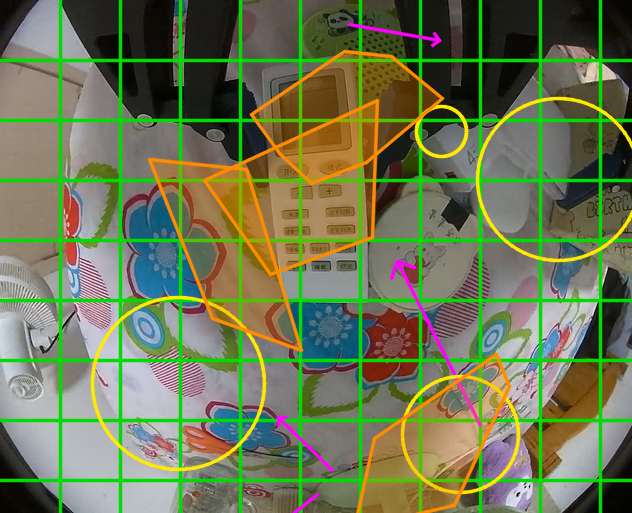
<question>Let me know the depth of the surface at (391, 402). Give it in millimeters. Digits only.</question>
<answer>168</answer>
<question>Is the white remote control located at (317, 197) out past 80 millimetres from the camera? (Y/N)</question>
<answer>Y.</answer>
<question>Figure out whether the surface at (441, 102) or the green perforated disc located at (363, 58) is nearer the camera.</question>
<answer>surface at (441, 102)</answer>
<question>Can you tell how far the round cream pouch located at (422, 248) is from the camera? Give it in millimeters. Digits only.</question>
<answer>132</answer>
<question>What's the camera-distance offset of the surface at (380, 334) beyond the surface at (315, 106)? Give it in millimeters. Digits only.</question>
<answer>57</answer>
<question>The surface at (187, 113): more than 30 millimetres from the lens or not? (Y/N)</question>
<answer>Y.</answer>
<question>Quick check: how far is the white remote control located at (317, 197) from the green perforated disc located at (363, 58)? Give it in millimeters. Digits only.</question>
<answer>89</answer>
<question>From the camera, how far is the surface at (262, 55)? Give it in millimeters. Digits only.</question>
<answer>111</answer>
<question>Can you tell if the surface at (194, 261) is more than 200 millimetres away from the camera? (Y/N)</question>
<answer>N.</answer>
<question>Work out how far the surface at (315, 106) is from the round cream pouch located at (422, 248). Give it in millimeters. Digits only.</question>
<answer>96</answer>
